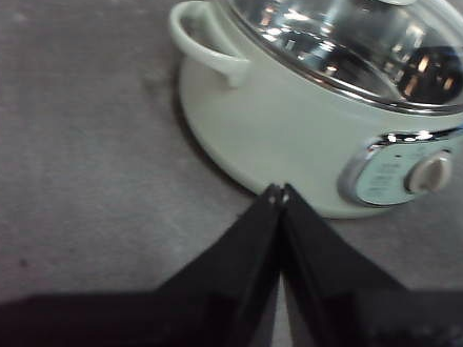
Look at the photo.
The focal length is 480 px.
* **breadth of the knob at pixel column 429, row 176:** 36 mm.
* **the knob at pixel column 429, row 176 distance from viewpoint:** 333 mm.
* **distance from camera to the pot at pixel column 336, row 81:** 295 mm.
